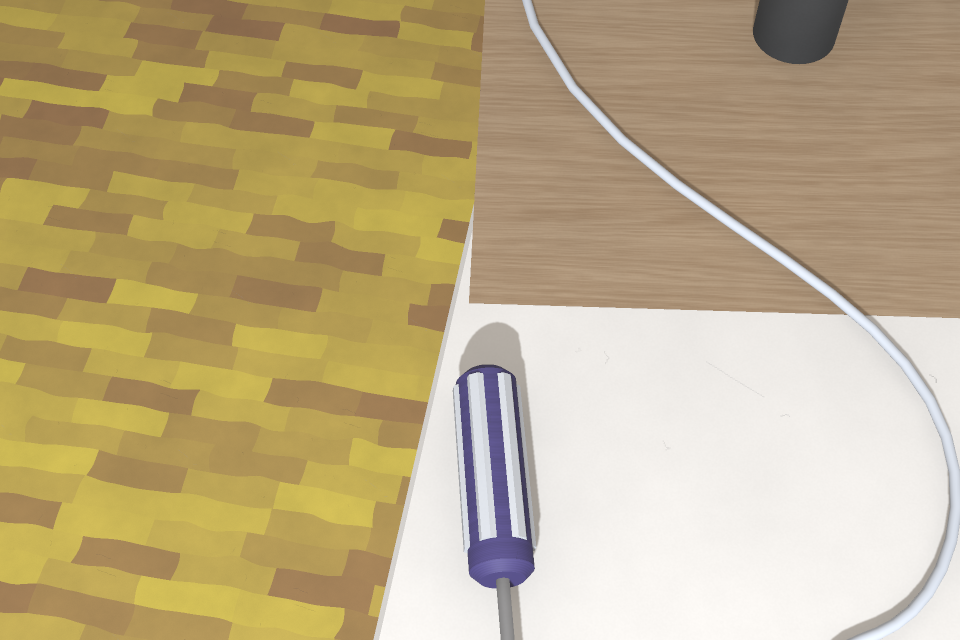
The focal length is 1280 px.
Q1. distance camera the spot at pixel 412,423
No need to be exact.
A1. 125cm

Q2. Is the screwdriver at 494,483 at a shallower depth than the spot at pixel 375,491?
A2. Yes

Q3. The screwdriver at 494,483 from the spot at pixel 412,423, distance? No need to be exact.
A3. 86cm

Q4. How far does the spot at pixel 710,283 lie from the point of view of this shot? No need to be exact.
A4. 46cm

